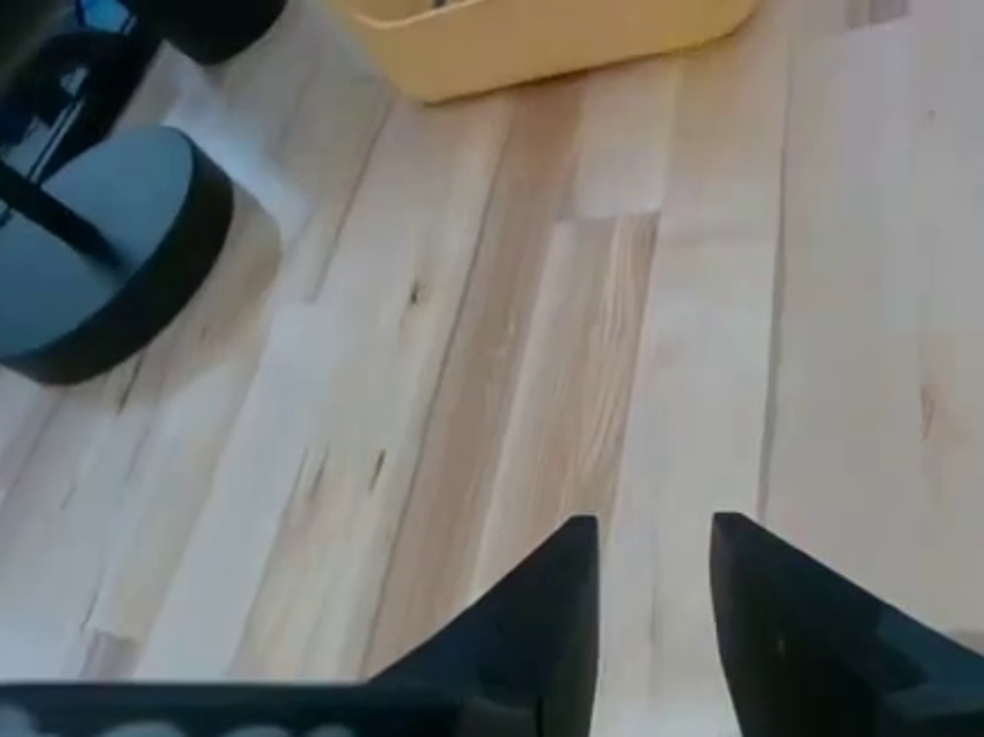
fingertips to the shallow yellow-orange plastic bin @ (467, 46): 29 centimeters
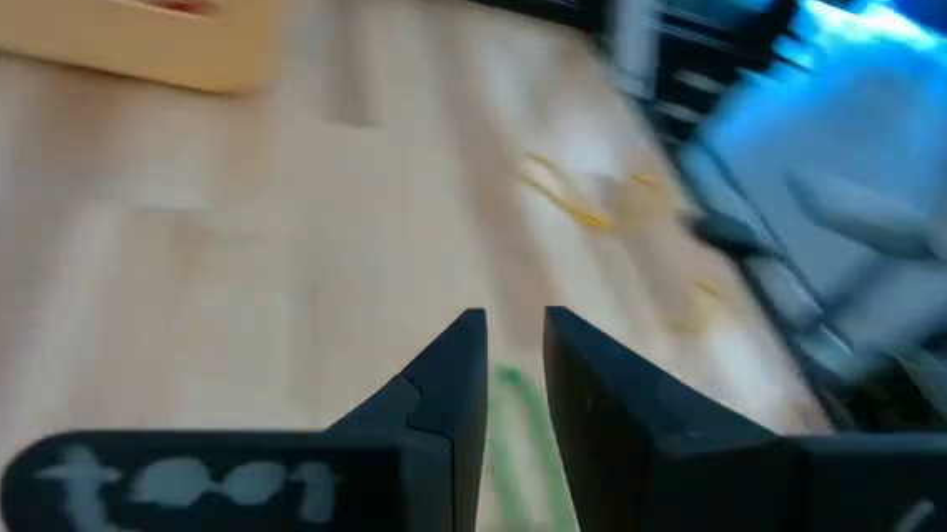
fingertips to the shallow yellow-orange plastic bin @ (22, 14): 28 centimeters
